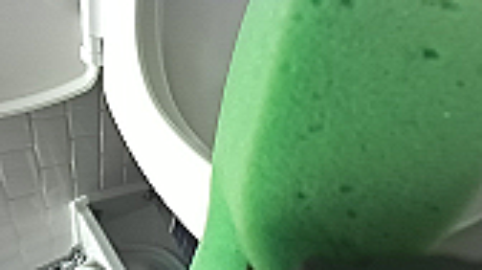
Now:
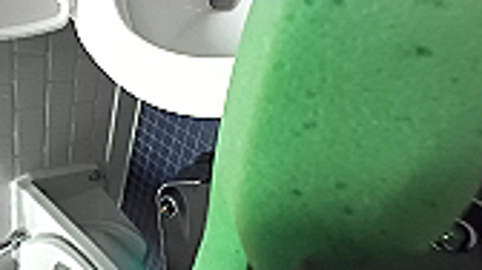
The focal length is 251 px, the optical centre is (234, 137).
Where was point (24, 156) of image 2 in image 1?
[81, 179]
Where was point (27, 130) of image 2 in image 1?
[83, 157]
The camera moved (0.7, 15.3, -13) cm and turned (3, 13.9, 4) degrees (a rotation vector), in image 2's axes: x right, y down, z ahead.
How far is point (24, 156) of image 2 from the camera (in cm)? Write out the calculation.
In image 1: (81, 179)
Lens distortion: small
Corrected for the turn = (81, 179) rotated by (-3, -13.9, -4) degrees = (-17, 219)
Shift in y = 219 - 156 = 63 px
Pixels from centre = 219 - 137 = 82 px
Depth = (focal length * move down - pixels from centre * move ahead) / shift = (251 * 15.3 - 82 * (-13)) / 63 = (3840.3 - (-1066)) / 63 = 4906.3 / 63 = 77.9 cm
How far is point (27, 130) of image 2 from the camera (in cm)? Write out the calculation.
In image 1: (83, 157)
Lens distortion: small
Corrected for the turn = (83, 157) rotated by (-3, -13.9, -4) degrees = (-15, 191)
Shift in y = 191 - 130 = 61 px
Pixels from centre = 191 - 137 = 54 px
Depth = (focal length * move down - pixels from centre * move ahead) / shift = (251 * 15.3 - 54 * (-13)) / 61 = (3840.3 - (-702)) / 61 = 4542.3 / 61 = 74.5 cm
